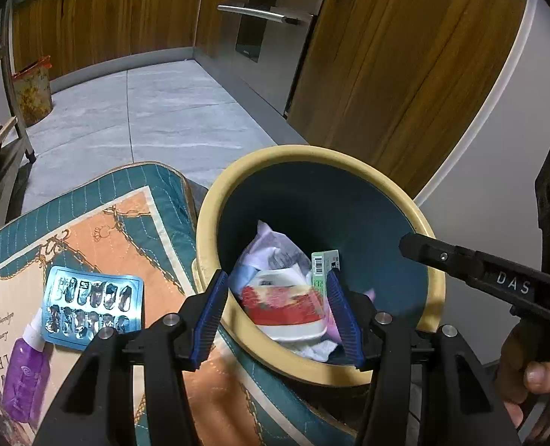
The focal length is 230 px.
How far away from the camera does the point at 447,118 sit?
0.872ft

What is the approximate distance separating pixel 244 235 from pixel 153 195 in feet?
0.377

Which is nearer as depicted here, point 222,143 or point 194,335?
point 194,335

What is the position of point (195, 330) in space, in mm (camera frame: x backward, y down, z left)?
(-73, 39, 29)

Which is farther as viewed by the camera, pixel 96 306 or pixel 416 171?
pixel 416 171

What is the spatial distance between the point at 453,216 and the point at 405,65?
272 mm

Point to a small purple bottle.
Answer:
[25, 378]

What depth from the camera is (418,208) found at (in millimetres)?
251

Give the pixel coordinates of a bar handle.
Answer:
(264, 14)

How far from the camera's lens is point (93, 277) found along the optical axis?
0.145 m

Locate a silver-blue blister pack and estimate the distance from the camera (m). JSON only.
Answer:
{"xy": [93, 307], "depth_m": 0.130}

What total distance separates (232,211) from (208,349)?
159 millimetres

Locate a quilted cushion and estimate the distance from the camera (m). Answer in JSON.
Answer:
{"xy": [121, 235], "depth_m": 0.180}

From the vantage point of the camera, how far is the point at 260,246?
0.281 meters

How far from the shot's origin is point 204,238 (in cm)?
16.7

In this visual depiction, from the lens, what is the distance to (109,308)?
0.446 feet

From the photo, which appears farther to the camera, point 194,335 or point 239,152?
point 239,152

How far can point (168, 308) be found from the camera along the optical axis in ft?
0.513

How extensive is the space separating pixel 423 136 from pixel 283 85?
1.361 ft

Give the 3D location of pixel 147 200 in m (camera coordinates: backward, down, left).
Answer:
(-0.205, -0.022, 0.128)

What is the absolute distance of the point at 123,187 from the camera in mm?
207
